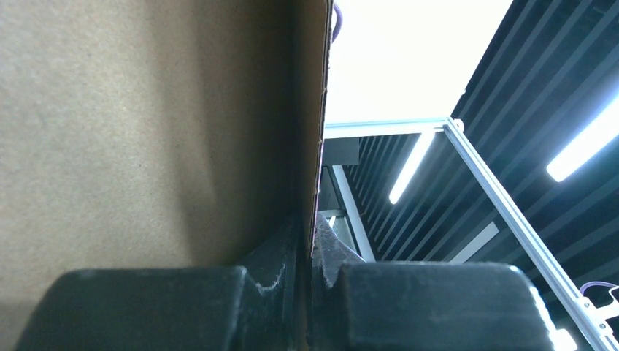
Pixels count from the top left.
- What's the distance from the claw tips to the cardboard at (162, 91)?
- Looks like 79 millimetres.
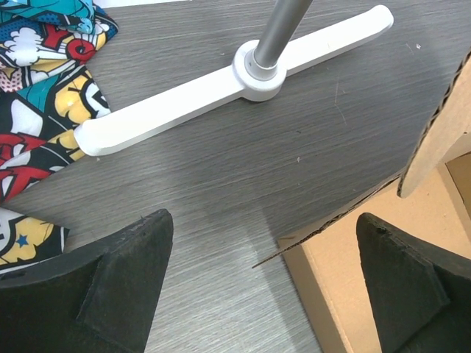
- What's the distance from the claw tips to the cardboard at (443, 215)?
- Looks like 337 millimetres.
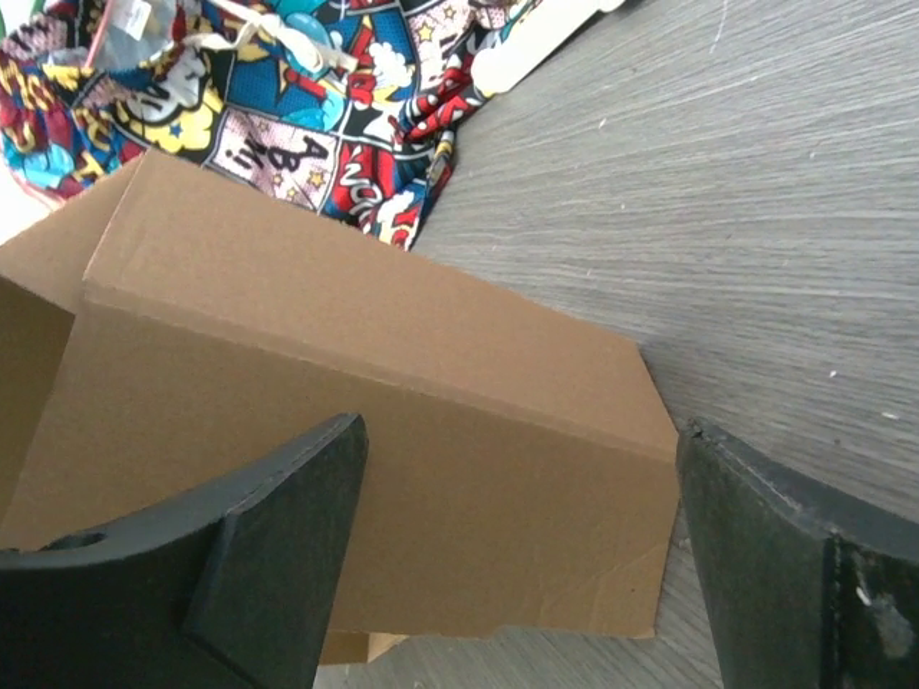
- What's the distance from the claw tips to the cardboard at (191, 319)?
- Looks like 75 millimetres.
